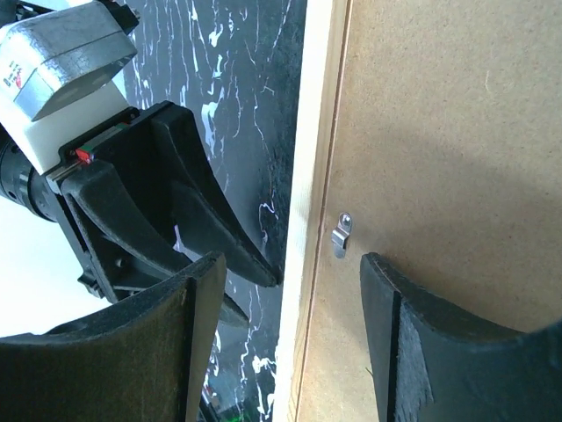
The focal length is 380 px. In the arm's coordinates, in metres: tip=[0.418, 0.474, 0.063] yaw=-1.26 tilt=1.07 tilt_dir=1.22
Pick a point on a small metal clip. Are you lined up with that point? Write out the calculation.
Small metal clip: at (342, 232)
Where the gripper would land if it went straight down: (338, 246)
Error right in the picture ≈ 0.003 m
Error up in the picture ≈ 0.007 m
Picture right, in the arm's axes = (cos(yaw), sin(yaw)) = (cos(-1.26), sin(-1.26)) = (0.306, -0.952)
Picture up, in the arm's axes = (-sin(yaw), cos(yaw)) = (0.952, 0.306)
Move = error right × picture right + error up × picture up = 0.003 × (0.306, -0.952) + 0.007 × (0.952, 0.306) = (0.008, -0.001) m
Goal = tip + move = (0.418, 0.474) + (0.008, -0.001) = (0.426, 0.473) m
Length of the move = √(0.008² + (-0.001)²) = 0.008 m
Lined up (within 0.02 m)? 0.008 < 0.02, so yes
